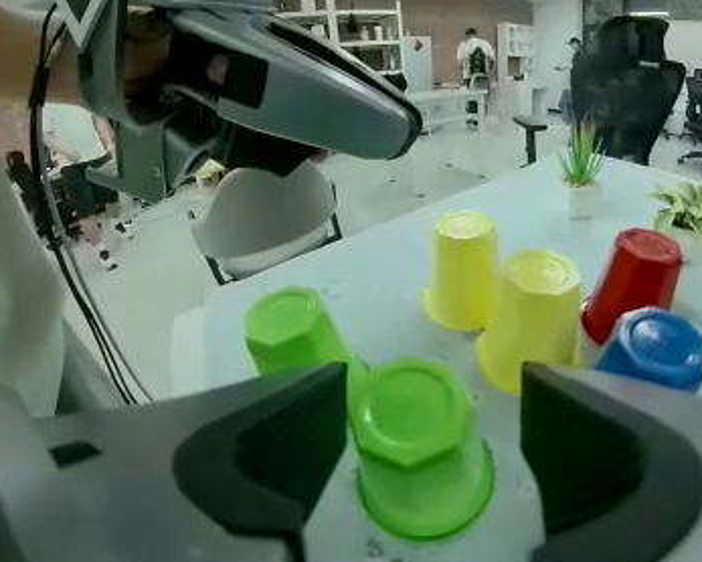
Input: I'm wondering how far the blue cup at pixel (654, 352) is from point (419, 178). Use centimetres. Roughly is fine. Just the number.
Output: 263
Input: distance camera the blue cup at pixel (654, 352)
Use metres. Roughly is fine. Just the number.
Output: 0.09
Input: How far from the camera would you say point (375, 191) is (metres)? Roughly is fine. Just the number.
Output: 2.61
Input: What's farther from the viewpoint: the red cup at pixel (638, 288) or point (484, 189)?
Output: point (484, 189)
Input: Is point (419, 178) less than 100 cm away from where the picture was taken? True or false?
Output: false
